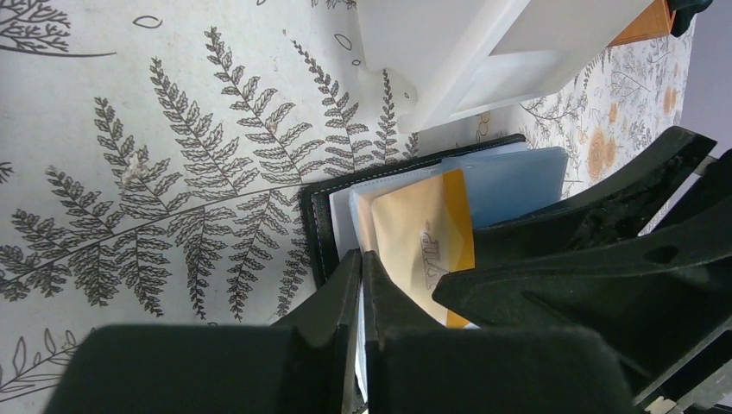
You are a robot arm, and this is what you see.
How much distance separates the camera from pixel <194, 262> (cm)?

11.4 cm.

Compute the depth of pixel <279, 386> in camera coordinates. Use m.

0.030 m.

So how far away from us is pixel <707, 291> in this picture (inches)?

4.8 in.

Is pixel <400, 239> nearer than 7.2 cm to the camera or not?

No.

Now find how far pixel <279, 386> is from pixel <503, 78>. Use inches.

5.8 in.

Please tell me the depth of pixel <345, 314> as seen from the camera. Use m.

0.084 m.

